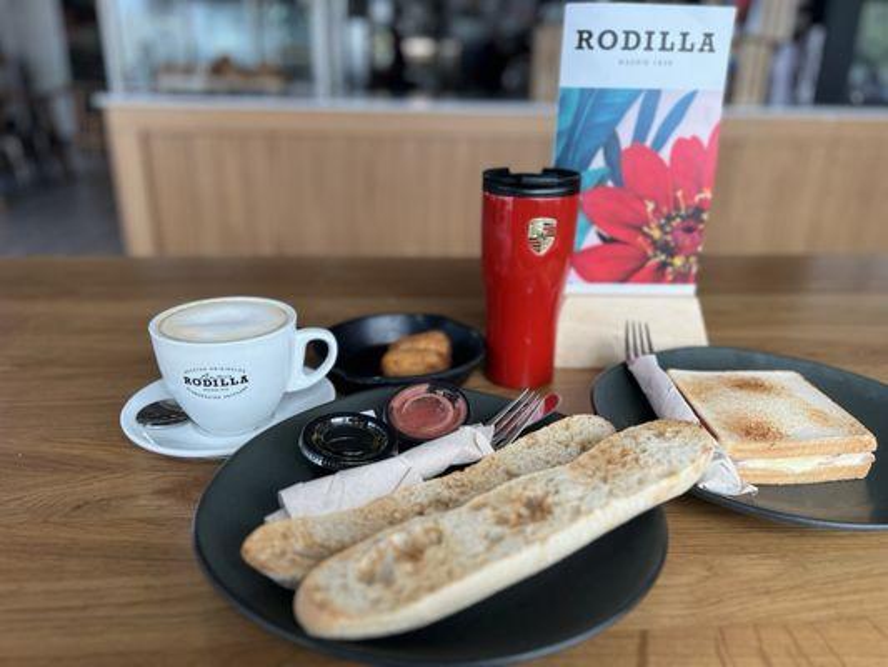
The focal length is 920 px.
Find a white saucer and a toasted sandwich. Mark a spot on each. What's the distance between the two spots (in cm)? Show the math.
White saucer: at (199, 439), depth ≈ 62.1 cm
Toasted sandwich: at (778, 426), depth ≈ 59.3 cm
Difference across the image ≈ 38.1 cm
Depth difference = 62.1 - 59.3 = 2.8 cm
Total distance = √(difference across the image² + depth difference²) = √(38.1² + 2.8²) = 38.2 cm
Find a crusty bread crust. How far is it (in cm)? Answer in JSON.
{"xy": [497, 534], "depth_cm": 47.9}
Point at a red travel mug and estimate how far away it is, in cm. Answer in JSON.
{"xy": [525, 269], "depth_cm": 67.4}
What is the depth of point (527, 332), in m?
0.699
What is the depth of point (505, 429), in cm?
60.0
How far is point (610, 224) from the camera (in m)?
0.778
